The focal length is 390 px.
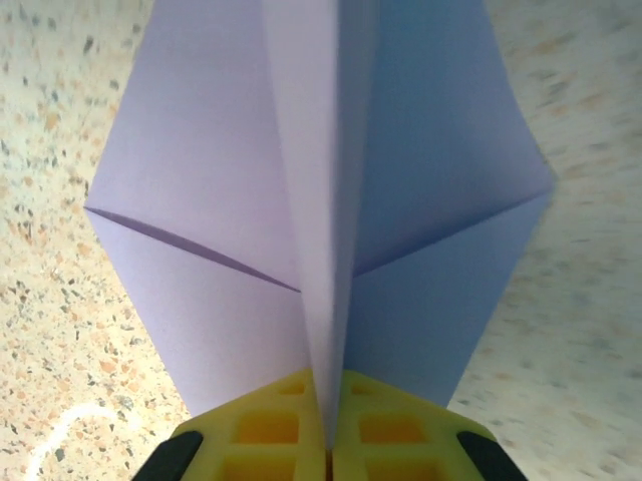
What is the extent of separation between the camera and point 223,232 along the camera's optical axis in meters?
0.093

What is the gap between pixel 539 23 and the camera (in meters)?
0.087

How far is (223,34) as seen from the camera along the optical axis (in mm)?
89

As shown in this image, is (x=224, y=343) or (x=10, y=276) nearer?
(x=224, y=343)

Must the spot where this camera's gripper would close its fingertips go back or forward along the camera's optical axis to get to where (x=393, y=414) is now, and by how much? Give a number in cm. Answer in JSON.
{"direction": "back", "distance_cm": 2.4}

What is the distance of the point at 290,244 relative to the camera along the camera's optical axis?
96 mm

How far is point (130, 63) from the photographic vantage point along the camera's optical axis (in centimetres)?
10.6

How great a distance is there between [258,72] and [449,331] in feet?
0.253

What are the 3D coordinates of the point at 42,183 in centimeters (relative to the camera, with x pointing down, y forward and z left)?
(-1.8, 11.7, 8.4)

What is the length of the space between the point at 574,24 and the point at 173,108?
0.092m

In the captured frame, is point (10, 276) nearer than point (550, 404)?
No

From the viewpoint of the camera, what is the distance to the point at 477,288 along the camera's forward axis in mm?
96

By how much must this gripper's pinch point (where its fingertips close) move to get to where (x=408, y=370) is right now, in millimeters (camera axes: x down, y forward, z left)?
(-3, 5, -20)

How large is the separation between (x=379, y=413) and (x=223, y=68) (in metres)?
0.080

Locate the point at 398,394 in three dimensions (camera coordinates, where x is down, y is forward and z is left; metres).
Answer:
(0.029, 0.075, -0.015)

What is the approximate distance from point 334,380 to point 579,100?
0.271ft

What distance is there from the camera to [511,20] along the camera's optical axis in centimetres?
8.8

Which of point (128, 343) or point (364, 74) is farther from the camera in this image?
point (128, 343)

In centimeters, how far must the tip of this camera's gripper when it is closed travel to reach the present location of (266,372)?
2.0

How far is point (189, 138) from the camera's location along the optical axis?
91 millimetres

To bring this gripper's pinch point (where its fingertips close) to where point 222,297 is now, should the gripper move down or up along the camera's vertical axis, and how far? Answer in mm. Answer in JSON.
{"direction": "up", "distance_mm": 22}

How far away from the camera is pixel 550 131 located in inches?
3.58

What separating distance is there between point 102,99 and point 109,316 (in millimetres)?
64

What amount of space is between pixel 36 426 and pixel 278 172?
0.410 ft

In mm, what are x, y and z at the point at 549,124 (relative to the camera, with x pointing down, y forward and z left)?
(-28, 91, -53)
